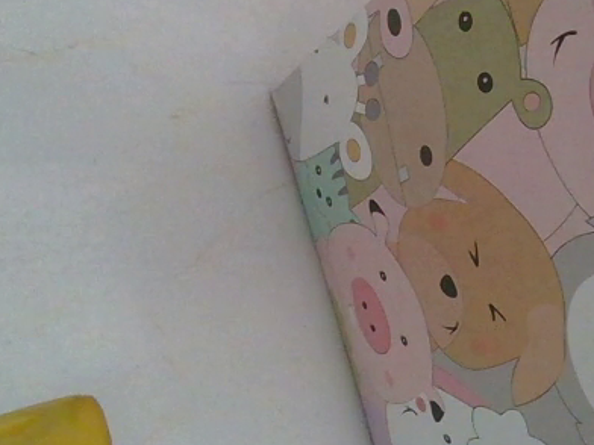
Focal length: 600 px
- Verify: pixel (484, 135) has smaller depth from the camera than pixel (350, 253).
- yes
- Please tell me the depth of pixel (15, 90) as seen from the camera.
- 20.7 cm
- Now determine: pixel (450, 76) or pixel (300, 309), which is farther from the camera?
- pixel (300, 309)
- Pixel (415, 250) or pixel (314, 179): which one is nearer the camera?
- pixel (415, 250)
